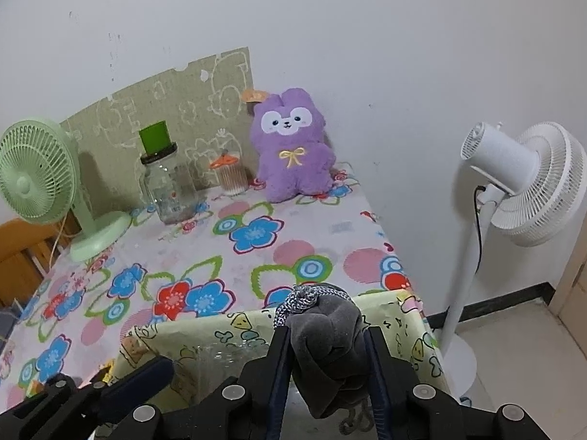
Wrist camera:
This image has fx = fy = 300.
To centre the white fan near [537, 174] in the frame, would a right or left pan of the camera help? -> Right
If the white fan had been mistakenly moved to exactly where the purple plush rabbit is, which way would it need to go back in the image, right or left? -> Right
